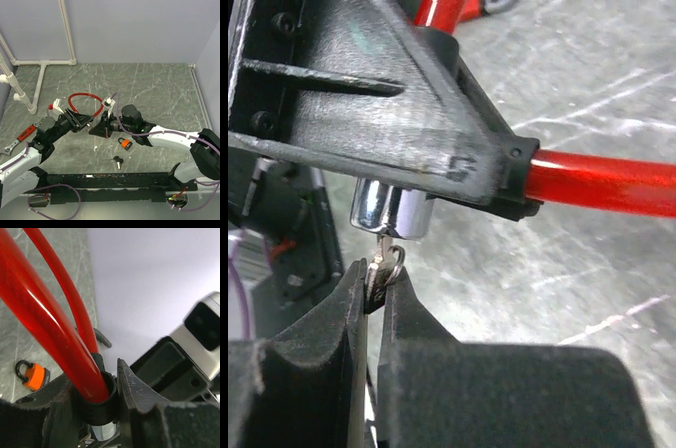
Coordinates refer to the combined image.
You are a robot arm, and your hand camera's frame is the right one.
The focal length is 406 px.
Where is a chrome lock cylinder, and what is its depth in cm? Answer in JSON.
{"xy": [393, 206], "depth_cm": 11.5}
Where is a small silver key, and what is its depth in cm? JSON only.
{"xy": [385, 264], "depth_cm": 12.5}
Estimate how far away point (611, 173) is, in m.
0.090
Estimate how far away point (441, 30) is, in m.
0.118
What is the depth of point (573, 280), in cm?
26.7
